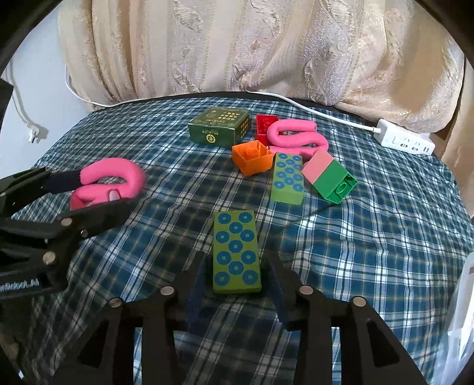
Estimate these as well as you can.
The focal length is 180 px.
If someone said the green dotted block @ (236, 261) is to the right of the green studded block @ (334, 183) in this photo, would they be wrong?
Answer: yes
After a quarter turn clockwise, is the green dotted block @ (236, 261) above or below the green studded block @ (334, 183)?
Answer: above
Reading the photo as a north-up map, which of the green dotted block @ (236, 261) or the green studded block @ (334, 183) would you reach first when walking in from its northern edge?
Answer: the green studded block
